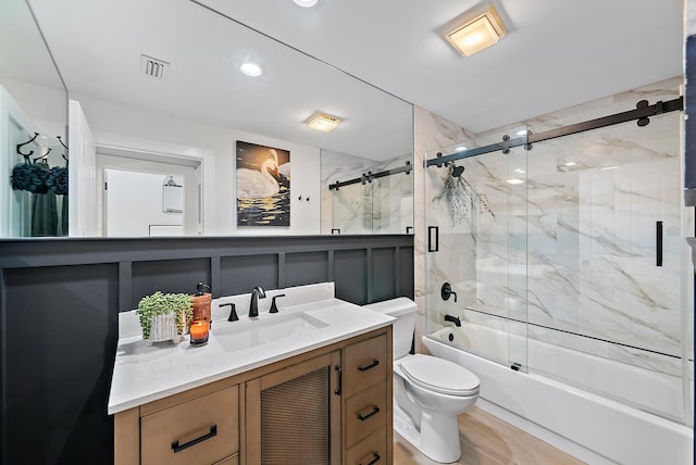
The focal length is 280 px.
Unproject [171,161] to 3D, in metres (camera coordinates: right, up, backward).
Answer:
(-0.79, 0.32, -1.27)

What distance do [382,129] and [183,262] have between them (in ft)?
5.24

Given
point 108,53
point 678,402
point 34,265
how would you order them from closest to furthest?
1. point 34,265
2. point 108,53
3. point 678,402

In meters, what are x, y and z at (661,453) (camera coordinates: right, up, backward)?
(1.50, -1.06, -1.36)

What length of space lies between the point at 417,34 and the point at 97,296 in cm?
191

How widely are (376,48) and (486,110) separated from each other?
127 centimetres

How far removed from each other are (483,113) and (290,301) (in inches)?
87.2

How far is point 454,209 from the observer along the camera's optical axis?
2516 millimetres

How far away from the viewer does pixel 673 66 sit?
5.80 feet

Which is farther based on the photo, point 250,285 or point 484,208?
point 484,208

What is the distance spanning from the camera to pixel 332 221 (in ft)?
5.97

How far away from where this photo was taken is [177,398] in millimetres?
821

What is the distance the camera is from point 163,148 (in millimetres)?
1248

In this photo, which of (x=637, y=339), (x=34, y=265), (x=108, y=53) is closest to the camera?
(x=34, y=265)

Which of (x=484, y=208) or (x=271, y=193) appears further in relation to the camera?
(x=484, y=208)

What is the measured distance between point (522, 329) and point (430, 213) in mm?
1209

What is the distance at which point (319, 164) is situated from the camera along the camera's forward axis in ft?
5.80

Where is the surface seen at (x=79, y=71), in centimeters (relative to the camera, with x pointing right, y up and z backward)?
(-103, 62, -110)

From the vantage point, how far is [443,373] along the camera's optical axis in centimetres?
171

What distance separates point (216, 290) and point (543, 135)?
2423 millimetres

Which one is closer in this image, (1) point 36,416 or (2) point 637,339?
(1) point 36,416

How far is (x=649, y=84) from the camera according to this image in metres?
1.96

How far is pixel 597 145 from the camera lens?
7.25 feet
